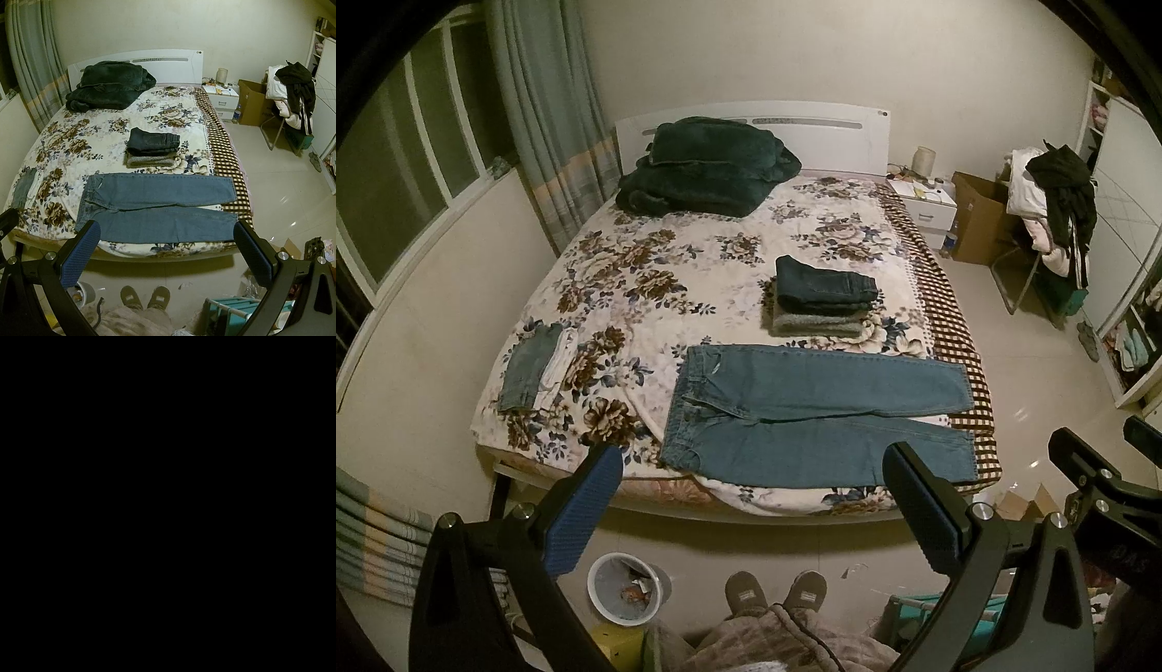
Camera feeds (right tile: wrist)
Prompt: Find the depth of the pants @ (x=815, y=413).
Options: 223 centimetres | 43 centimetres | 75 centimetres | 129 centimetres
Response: 75 centimetres

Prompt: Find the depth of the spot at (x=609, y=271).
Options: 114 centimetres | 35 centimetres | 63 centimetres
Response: 114 centimetres

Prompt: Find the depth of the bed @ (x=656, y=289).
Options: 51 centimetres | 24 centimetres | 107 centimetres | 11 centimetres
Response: 107 centimetres

